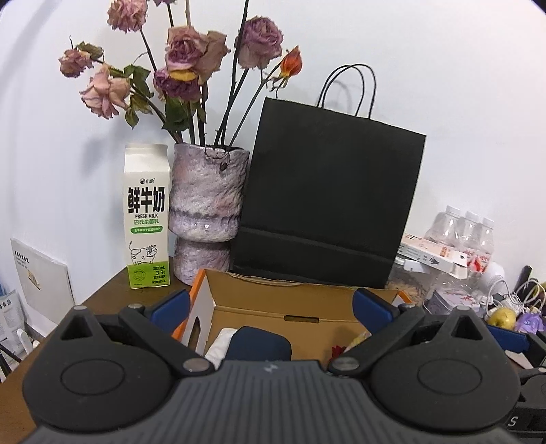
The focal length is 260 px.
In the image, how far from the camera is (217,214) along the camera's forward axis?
379mm

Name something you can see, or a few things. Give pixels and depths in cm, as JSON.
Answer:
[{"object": "bench", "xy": [109, 301], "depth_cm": 33.2}, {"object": "mottled lilac vase", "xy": [205, 212], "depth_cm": 36.9}]

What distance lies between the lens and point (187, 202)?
1.201 ft

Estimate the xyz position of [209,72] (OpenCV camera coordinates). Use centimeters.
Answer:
(-7.5, -18.7, 26.0)

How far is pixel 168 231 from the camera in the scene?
41.7 cm

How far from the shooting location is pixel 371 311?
11.3 centimetres

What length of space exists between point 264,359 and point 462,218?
0.49 metres

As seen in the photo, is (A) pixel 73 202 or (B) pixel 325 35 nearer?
(B) pixel 325 35

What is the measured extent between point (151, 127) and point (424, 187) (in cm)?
57.8

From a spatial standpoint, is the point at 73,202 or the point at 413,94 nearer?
the point at 413,94

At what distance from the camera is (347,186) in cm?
35.7

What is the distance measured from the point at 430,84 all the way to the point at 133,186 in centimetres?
57.3

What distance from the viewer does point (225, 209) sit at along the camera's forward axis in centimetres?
38.4

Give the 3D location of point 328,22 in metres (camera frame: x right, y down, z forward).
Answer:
(0.111, -0.400, 0.367)

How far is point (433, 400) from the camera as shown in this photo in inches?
1.55

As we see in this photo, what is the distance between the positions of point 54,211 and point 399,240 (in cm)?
86.6

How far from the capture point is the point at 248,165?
1.273ft

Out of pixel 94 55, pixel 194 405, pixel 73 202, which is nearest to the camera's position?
pixel 194 405
